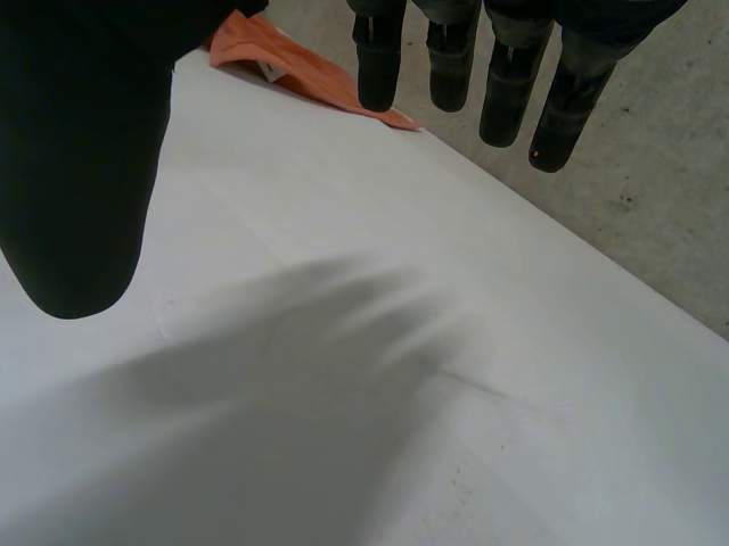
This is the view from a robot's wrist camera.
Measured in 3D, the distance from the spot at pixel (514, 331) to the spot at pixel (275, 262) is 15.9 cm.
The distance between the lens and the spot at pixel (644, 441) is 25.1 cm.
From the viewpoint, the spot at pixel (319, 336) is farther than the spot at pixel (369, 461) by approximately 4.0 cm.
Relative to the camera, the spot at pixel (83, 471) sits at a depth of 11.0 cm.
For the spot at pixel (275, 262) versus the spot at pixel (514, 331), closer to the camera is the spot at pixel (275, 262).
The spot at pixel (29, 420) lies at roughly 11.3 cm from the camera.
